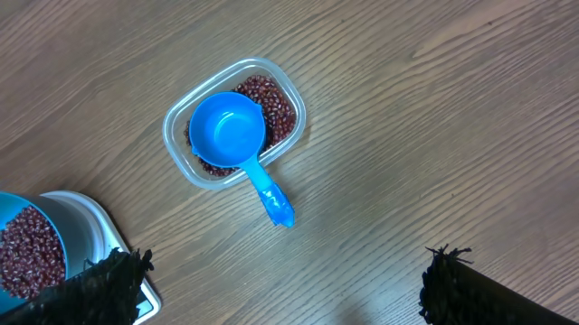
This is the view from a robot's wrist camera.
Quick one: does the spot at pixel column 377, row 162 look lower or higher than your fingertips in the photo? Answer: Higher
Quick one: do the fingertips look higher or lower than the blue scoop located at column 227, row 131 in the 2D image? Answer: Lower
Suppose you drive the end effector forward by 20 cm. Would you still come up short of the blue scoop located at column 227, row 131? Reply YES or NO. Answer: YES
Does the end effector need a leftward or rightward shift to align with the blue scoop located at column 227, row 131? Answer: Left
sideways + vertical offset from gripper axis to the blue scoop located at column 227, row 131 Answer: Left by 7.7 cm, down by 4.9 cm
